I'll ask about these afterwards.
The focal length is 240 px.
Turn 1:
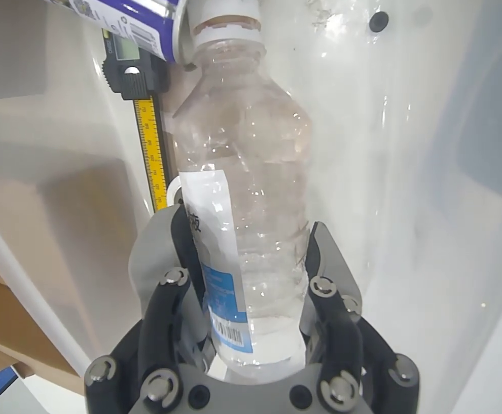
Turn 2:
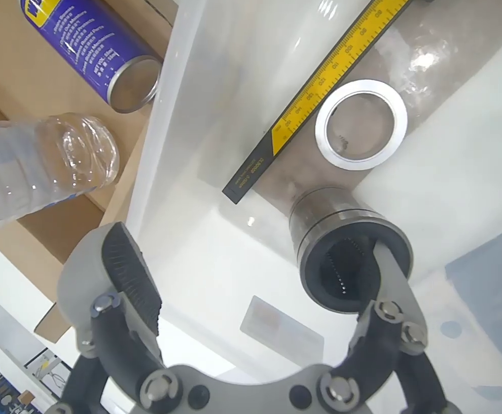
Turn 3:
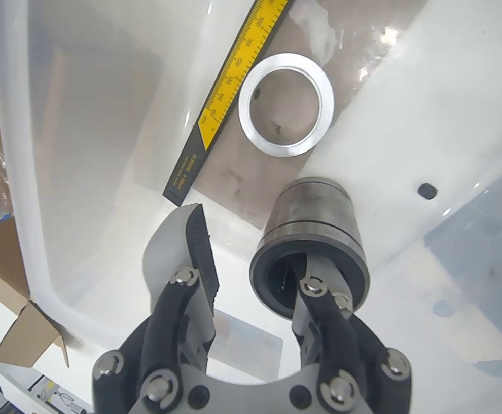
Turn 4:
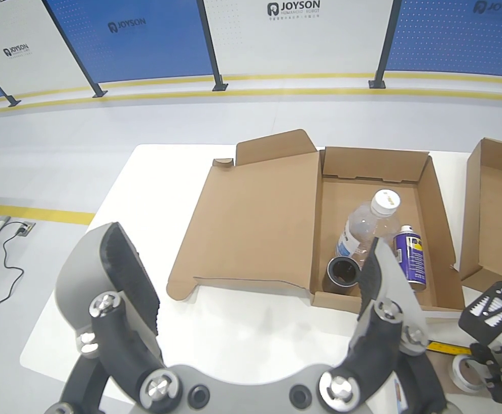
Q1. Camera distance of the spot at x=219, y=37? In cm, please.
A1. Approximately 221.3 cm

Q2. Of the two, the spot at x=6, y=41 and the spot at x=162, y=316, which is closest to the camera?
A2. The spot at x=162, y=316

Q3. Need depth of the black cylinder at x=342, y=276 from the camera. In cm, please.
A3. Approximately 36.9 cm

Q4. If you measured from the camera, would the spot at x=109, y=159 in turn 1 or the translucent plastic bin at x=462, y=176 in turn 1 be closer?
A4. The translucent plastic bin at x=462, y=176 in turn 1

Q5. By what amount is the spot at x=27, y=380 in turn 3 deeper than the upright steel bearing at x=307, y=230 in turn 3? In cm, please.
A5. Approximately 285.6 cm

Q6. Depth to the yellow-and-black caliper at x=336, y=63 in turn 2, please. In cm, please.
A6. Approximately 13.8 cm

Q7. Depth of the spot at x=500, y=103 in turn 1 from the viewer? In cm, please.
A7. Approximately 11.6 cm

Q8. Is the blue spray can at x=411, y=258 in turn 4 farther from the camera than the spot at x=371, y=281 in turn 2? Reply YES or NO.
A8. YES

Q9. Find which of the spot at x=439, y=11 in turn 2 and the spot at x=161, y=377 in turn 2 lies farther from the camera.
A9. The spot at x=439, y=11 in turn 2

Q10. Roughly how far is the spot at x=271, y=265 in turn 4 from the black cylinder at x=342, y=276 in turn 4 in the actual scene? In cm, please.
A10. Approximately 11.4 cm

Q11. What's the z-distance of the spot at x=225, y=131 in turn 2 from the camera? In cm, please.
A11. Approximately 18.2 cm

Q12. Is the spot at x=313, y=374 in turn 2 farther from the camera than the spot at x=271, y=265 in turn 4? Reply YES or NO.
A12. NO

